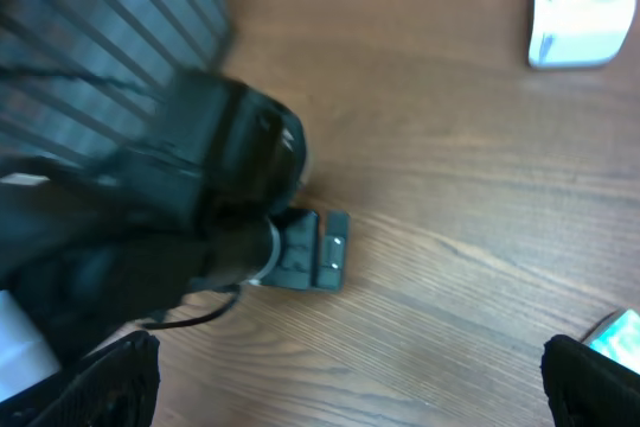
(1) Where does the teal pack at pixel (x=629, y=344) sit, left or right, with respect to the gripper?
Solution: Looks like right.
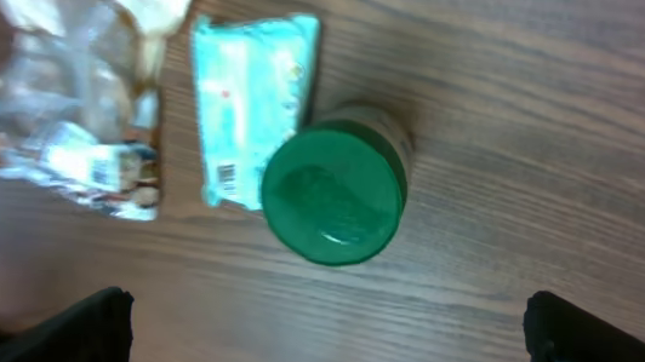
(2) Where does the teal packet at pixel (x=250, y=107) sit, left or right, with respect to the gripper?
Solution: Looks like left.
